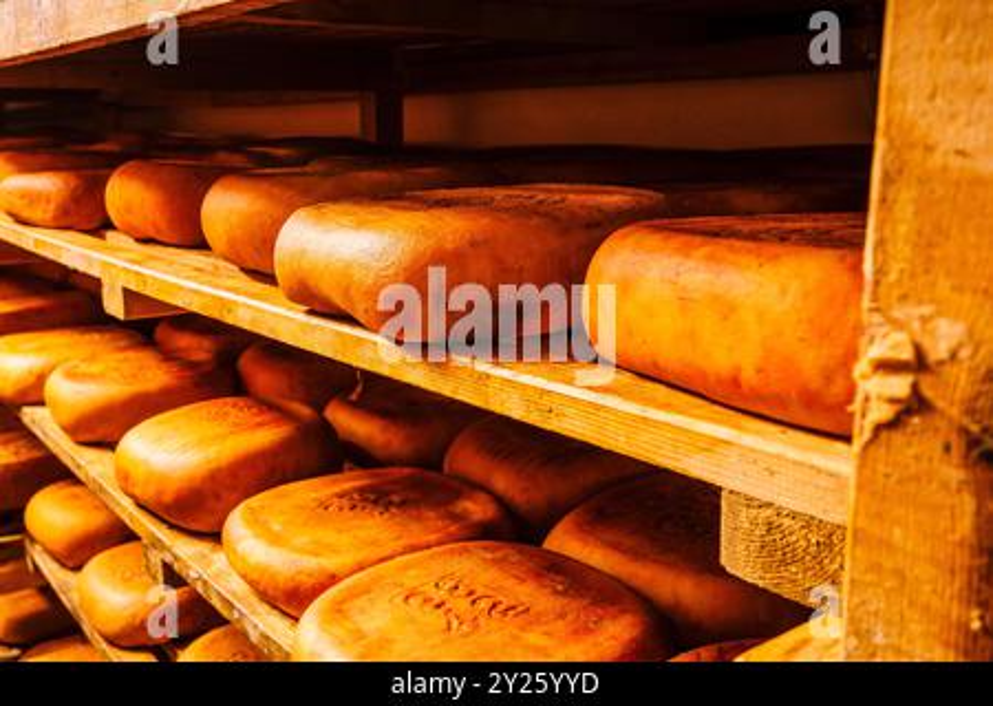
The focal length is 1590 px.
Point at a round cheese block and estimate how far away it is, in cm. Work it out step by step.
Position in the image: (453, 248)
Edges: (276, 274), (660, 212)
Span in pixels = sqrt((660 - 276)^2 + (274 - 212)^2) = 389 px
Actual span: about 37.9 cm
Depth = focal length * actual span / span in pixels = 1590 * 37.9 / 389 = 154.9 cm
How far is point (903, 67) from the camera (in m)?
1.099
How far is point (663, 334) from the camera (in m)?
1.351
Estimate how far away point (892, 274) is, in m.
1.118
